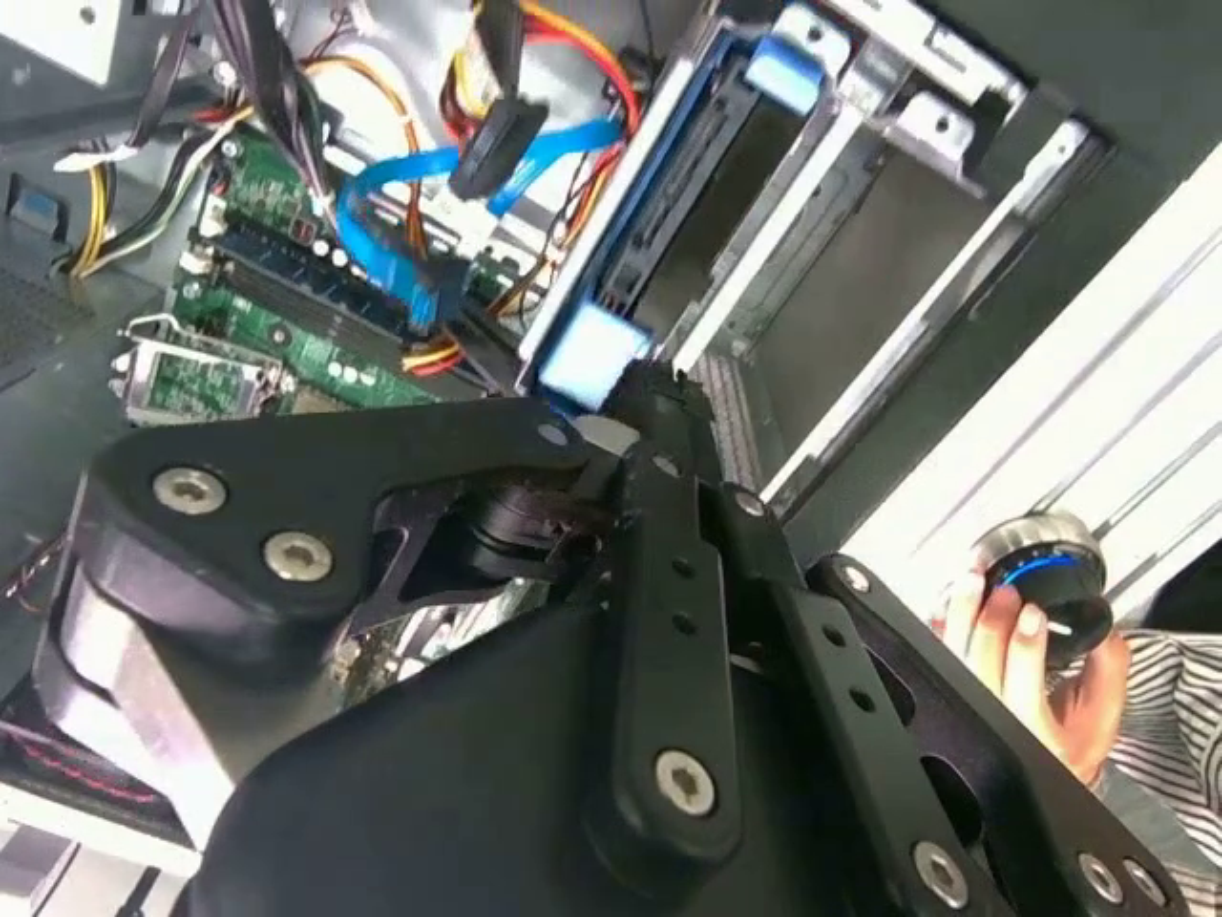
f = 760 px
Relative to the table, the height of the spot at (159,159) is 0.000 m.
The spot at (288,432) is 0.272 m above the table.
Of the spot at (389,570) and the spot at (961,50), the spot at (961,50) is lower.
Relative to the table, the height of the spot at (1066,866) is 0.297 m.
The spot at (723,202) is 0.149 m above the table.
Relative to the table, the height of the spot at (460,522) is 0.258 m.
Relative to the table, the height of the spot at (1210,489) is 0.000 m.
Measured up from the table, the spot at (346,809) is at 0.310 m.
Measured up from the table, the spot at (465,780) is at 0.305 m.
